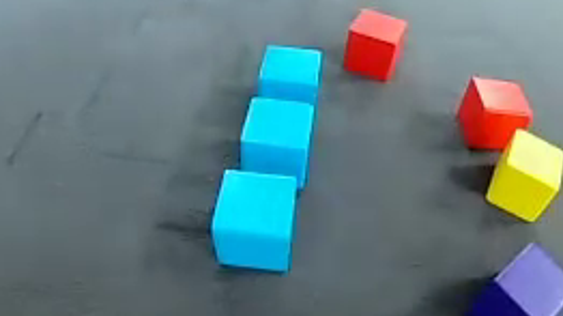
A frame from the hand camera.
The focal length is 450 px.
1. Which way should the wrist shift in the image, left or right, to go from hovering above the blue cube at pixel [254, 211] to hovering above the yellow cube at pixel [527, 179]?
Right
2. To widen the gap between the red cube at pixel [493, 110] and the blue cube at pixel [254, 211] by nudging only the blue cube at pixel [254, 211], which side of the blue cube at pixel [254, 211] do you touch, right or left, in the camera's view?
Right
3. With y measured downward from the top of the image, whose center has the lower y number, the red cube at pixel [493, 110] or the purple cube at pixel [527, 297]?
The red cube
